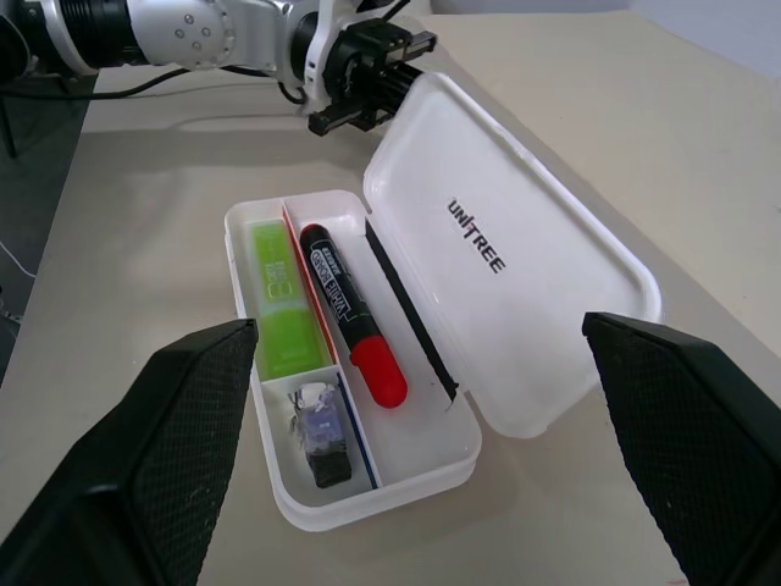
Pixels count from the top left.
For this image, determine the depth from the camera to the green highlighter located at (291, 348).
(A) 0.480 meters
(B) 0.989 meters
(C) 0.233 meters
(C)
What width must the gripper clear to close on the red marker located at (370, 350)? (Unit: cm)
1.7 centimeters
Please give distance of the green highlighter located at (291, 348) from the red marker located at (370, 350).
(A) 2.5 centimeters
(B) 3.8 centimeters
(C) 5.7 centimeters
(B)
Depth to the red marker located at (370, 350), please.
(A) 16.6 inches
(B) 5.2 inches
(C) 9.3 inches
(C)
